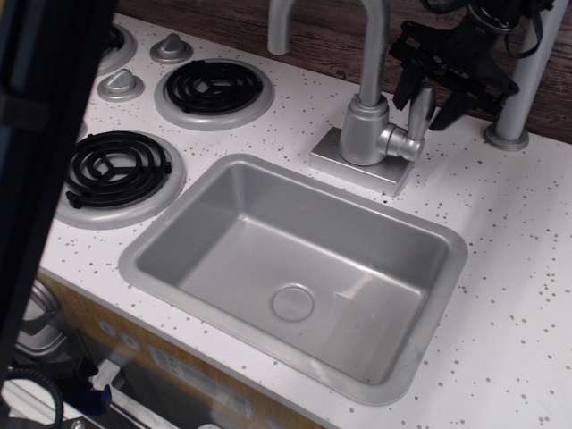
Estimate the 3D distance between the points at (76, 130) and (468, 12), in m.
0.315
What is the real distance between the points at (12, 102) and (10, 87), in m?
0.004
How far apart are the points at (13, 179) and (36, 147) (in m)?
0.010
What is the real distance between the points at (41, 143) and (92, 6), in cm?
3.8
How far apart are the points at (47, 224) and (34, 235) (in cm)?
0.5
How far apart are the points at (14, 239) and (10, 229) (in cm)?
0.4
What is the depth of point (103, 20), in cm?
13.9
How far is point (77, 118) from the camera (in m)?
0.149
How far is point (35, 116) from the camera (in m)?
0.140
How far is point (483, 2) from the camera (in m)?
0.374
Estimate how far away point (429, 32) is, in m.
0.424
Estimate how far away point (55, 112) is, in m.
0.143
